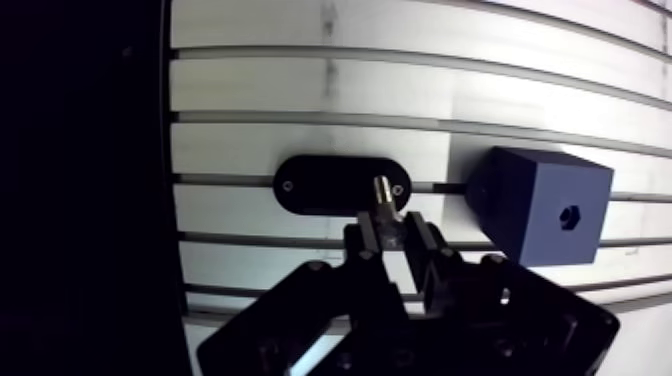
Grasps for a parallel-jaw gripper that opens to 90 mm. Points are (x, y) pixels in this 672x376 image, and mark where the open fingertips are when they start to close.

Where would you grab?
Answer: [[514, 254], [561, 147]]

